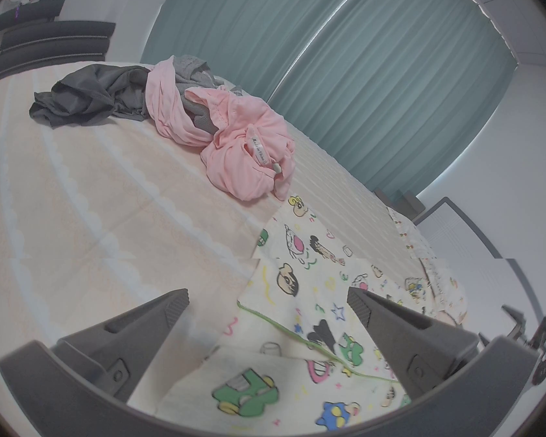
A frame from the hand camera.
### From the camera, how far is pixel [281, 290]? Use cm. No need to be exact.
around 19cm

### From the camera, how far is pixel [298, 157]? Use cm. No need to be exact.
around 60cm

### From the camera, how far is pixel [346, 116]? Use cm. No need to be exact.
around 116cm

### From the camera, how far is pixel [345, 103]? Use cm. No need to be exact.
around 110cm

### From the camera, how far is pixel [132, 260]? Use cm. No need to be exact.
around 12cm

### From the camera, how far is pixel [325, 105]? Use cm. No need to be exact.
around 115cm

